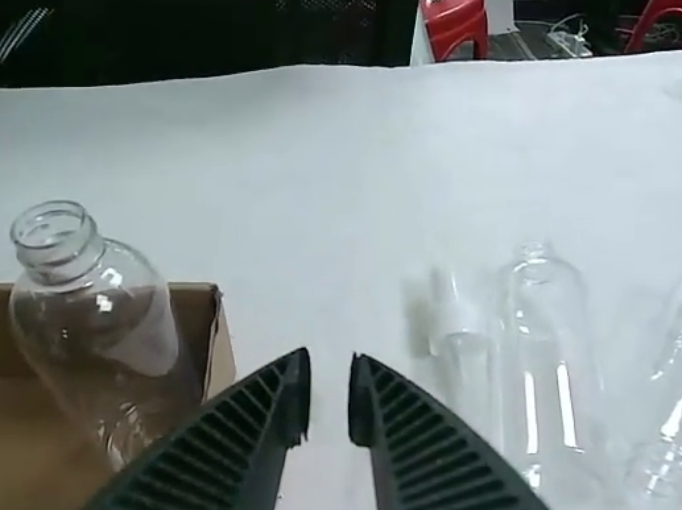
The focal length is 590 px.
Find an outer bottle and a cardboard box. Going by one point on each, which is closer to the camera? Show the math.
Outer bottle: at (546, 382), depth ≈ 24.5 cm
Cardboard box: at (4, 464), depth ≈ 22.1 cm
Depths: 22.1 < 24.5
Closer: cardboard box
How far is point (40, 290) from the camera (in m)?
0.14
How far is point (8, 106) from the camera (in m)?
0.38
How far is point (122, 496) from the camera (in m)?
0.09
